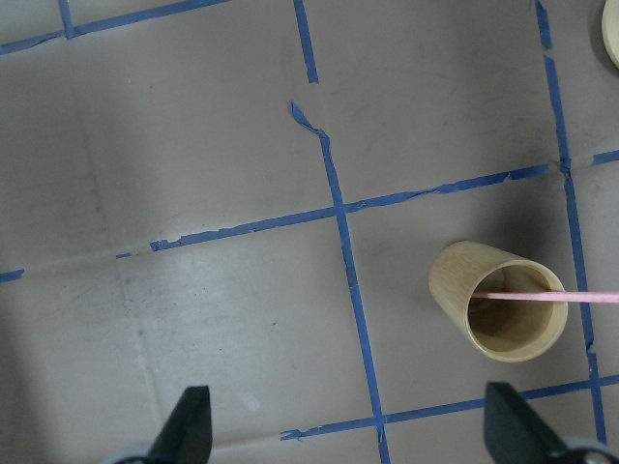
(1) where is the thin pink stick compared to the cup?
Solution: one end of the stick is inside the cup's opening and the rest sticks out to the right.
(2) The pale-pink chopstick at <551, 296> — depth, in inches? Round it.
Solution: 14 inches
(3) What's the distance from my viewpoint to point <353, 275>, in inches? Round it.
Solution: 19 inches
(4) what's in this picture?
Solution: a gray surface marked with a grid of blue tape lines, with a tan cup lying on its side, a thin pink stick poking into it, part of a pale round object at the top right, and dark gripper fingers at the bottom edge.
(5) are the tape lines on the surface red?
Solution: no, the tape lines are blue.
